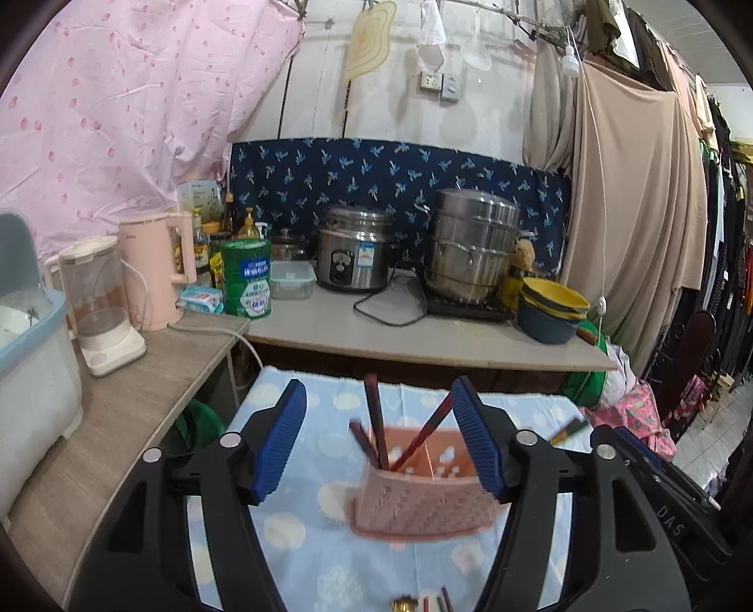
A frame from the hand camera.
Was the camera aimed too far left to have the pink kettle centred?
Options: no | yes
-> no
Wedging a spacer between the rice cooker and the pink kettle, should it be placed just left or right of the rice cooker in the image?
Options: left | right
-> left
